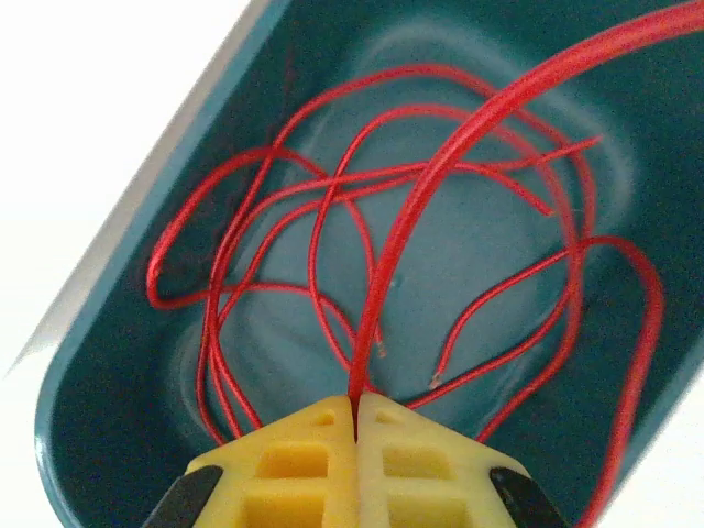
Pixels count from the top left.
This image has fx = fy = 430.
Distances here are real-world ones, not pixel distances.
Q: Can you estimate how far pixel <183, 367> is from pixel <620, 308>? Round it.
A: Around 18 cm
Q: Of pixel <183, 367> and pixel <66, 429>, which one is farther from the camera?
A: Pixel <183, 367>
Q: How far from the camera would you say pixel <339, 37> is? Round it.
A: Around 16 cm
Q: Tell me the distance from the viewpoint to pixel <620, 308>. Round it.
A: Around 16 cm
